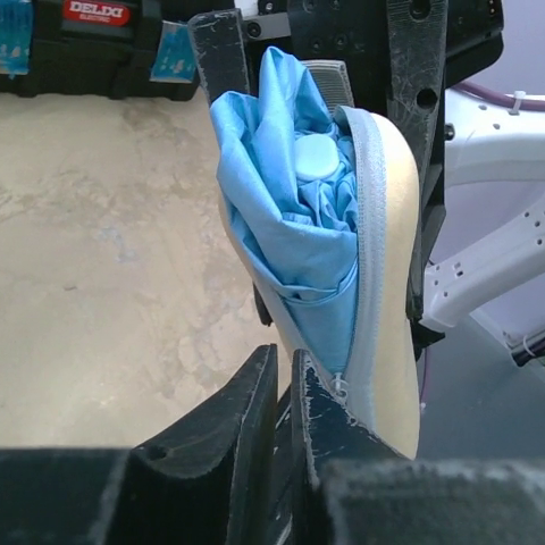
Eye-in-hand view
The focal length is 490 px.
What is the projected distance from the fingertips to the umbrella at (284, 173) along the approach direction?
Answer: Close to 1.3 in.
